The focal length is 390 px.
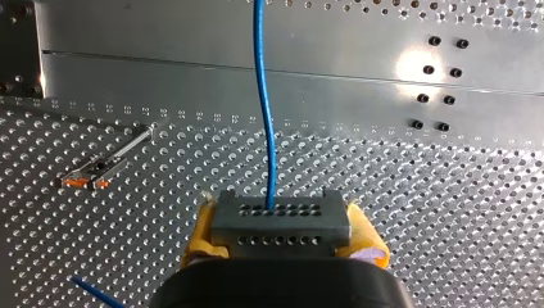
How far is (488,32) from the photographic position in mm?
410

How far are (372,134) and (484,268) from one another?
239 mm

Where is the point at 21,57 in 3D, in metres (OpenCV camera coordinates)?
(-0.268, -0.114, 0.411)

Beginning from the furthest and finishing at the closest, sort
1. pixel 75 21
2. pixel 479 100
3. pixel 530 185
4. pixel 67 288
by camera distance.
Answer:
pixel 67 288 → pixel 530 185 → pixel 479 100 → pixel 75 21

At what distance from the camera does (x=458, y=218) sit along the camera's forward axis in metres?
0.48

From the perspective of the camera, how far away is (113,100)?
43.0 cm

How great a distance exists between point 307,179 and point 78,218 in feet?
0.93

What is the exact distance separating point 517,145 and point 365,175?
7.00 inches

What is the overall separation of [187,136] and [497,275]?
1.416ft

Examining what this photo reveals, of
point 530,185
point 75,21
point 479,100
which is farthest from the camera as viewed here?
point 530,185

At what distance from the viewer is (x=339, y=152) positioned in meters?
0.45

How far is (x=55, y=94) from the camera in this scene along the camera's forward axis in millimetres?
427

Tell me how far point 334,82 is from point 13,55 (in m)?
0.34

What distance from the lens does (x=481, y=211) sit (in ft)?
1.56

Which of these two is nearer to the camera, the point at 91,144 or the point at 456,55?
the point at 456,55

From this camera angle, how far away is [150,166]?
45.4cm

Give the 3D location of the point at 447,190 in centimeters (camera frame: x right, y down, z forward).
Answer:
(21.0, 3.1, 46.9)

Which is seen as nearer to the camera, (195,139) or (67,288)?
(195,139)

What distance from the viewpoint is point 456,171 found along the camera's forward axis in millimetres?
459

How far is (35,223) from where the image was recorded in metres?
0.47

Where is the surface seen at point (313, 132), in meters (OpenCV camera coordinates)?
(0.046, -0.037, 0.443)

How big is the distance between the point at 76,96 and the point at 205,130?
14.5cm
